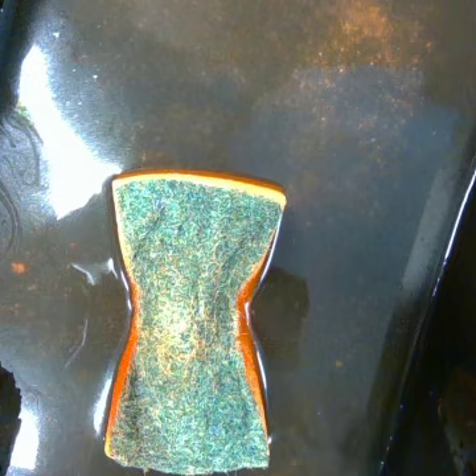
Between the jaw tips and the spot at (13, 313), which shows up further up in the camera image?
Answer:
The spot at (13, 313)
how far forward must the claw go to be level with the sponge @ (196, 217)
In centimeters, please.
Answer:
About 4.5 centimeters
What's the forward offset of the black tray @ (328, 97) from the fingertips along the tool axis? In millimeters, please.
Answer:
About 94 millimeters
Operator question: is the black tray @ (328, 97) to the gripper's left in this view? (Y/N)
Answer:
N
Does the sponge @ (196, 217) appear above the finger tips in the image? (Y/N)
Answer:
Y
